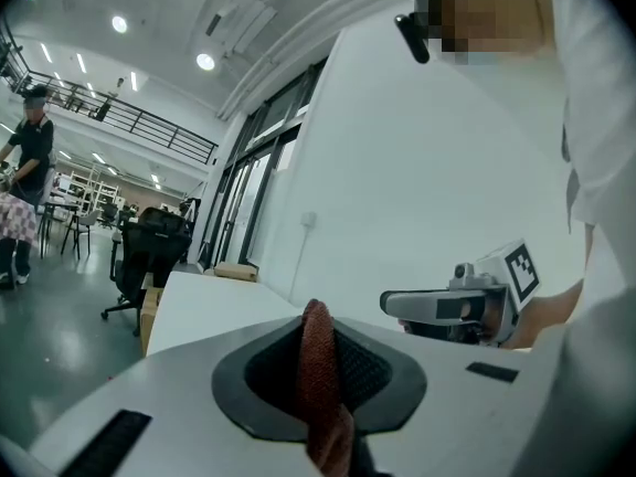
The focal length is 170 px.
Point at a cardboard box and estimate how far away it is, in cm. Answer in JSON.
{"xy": [223, 269], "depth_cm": 105.9}
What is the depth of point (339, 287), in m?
0.746
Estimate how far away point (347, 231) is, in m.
0.795
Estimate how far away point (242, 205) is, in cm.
246.1
